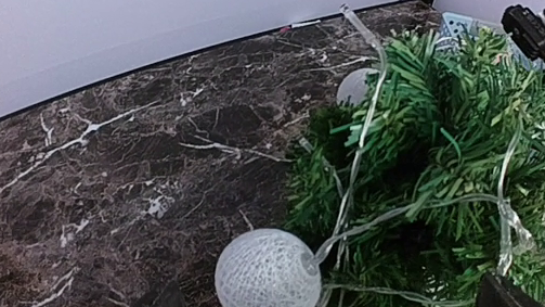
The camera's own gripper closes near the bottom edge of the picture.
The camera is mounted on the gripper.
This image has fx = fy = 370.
For alignment with the foliage near x=454, y=105, how much vertical motion in the tool frame does the gripper need (cm)? Round it.
up: 2
Compute the distance along the gripper's forward axis from the finger tips to the white textured ball near x=352, y=89. In cm, please. Round it. Leave out the unit.
21
The white textured ball near x=352, y=89 sits on which side of the fingers, left or right?
right
How far forward, along the gripper's axis, is the foliage near x=454, y=105 from the tips of the jaws (cm)? Round it. Leave out the unit.
9
